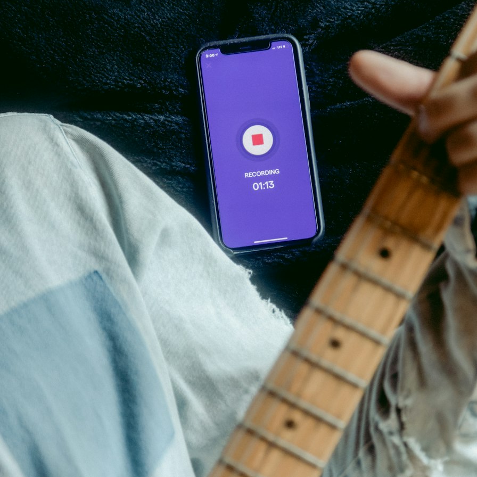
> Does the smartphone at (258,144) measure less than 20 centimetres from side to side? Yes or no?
yes
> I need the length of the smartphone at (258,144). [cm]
14.7 centimetres
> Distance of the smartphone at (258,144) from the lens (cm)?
63.8 centimetres
